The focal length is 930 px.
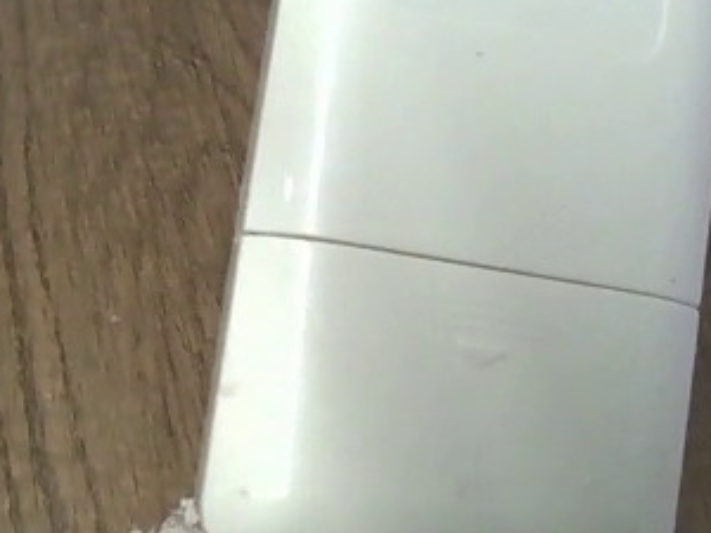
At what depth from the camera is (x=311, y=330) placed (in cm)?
9.5

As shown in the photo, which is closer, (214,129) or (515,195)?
(515,195)

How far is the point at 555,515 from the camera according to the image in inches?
3.82

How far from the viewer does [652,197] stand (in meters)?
0.103

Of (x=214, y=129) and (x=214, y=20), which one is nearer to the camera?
(x=214, y=129)

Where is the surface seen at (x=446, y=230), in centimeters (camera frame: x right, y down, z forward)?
(1.0, -0.4, 9.8)

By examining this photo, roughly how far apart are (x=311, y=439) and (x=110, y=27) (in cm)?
24.2

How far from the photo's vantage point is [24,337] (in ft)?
0.806

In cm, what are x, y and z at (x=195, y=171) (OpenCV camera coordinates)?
(-5.0, -2.9, 28.7)

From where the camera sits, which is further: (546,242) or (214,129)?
(214,129)

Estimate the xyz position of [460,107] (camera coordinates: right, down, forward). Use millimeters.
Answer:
(11, -17, 100)

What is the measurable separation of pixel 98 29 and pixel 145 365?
11.8 cm

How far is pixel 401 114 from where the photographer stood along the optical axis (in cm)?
9.9

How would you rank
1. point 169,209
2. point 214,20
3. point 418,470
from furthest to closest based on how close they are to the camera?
point 214,20 → point 169,209 → point 418,470

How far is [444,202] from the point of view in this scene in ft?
0.324

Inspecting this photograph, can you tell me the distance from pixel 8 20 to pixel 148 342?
11.7cm

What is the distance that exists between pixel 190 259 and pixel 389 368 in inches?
7.30

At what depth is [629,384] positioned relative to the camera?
10.1 centimetres

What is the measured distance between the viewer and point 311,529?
0.306 ft

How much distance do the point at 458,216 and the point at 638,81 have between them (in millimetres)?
26

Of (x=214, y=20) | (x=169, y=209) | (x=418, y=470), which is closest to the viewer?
(x=418, y=470)

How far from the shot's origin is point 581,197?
0.102m

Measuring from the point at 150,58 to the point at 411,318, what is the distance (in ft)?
0.753
